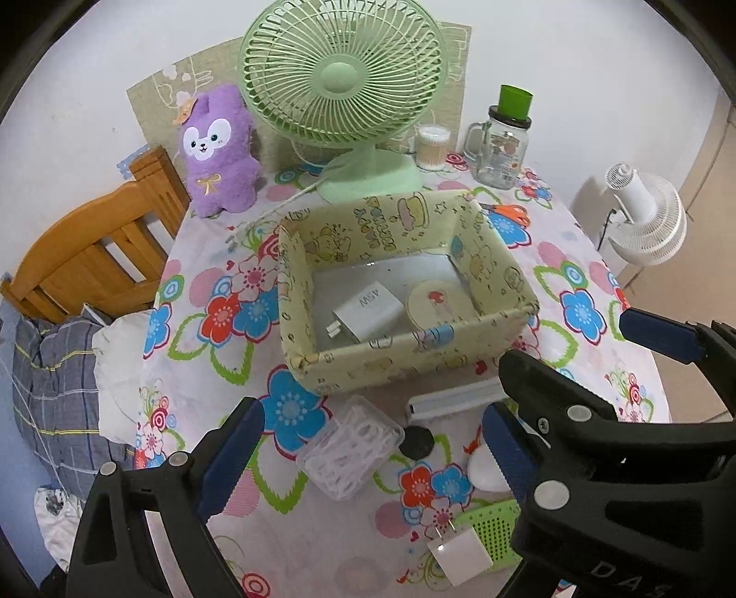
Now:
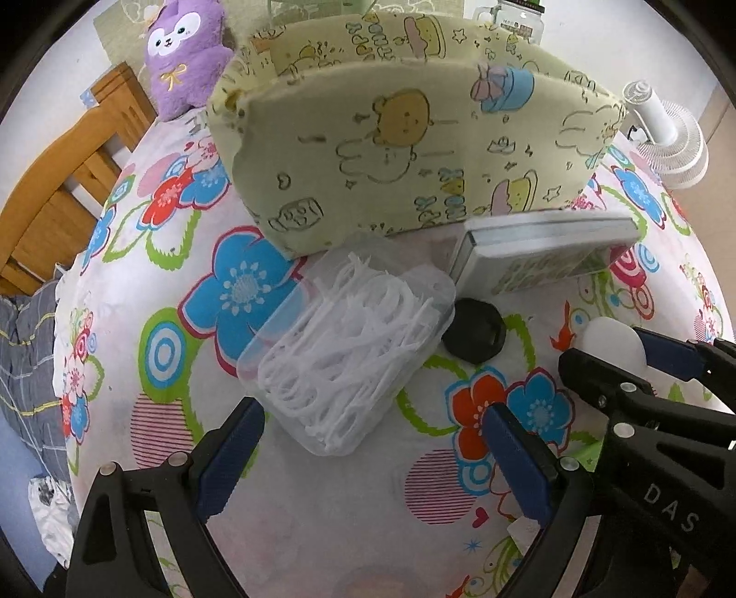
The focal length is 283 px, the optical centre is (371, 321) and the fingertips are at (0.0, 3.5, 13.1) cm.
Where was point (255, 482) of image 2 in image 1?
[298, 514]
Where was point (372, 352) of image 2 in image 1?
[361, 456]
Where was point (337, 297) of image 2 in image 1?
[345, 428]
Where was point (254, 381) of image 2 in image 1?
[303, 465]
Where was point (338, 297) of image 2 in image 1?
[346, 428]
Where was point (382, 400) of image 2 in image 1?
[365, 477]
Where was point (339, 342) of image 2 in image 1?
[345, 450]
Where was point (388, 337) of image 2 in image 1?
[369, 449]
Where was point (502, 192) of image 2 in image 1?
[443, 364]
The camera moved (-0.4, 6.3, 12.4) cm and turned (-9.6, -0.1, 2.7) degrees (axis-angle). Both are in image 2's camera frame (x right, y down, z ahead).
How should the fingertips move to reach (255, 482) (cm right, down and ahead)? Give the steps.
Match in image 1: (298, 514)
Lens distortion: large, but it has little effect on this depth
Without the rotation = (298, 514) rotated by (9.6, 0.1, -2.7) degrees = (312, 454)
Parallax in x = 312 - 255 = 57 px
Pixels from centre = 312 - 371 = -59 px
Depth = (focal length * move right - pixels from centre * move ahead) / parallax = (283 * (-0.4) - (-59) * 12.4) / 57 = (-113.2 - (-731.6)) / 57 = 618.4 / 57 = 10.8 cm
Right of the camera ~ -5.4 cm
Down from the camera ~ 7.4 cm
From the fingertips = (right, down, depth) - fingertips = (-5.4, 7.4, 10.8) - (0.0, 3.5, 13.1) = (-5.4, 3.9, -2.3) cm
Between the fingers? no
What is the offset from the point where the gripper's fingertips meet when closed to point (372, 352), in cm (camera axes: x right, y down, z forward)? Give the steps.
Match in image 1: (361, 456)
Lens distortion: too large to triangulate
Depth ~ 11.0 cm
Right of the camera = (x - centre x) * depth / focal length = (372 - 371) * 11.0 / 283 = 0.0 cm
Down from the camera = (y - centre y) * depth / focal length = (352 - 321) * 11.0 / 283 = 1.2 cm
From the fingertips = (right, down, depth) - fingertips = (0.0, 1.2, 11.0) - (0.0, 3.5, 13.1) = (0.0, -2.3, -2.1) cm
Between the fingers? no
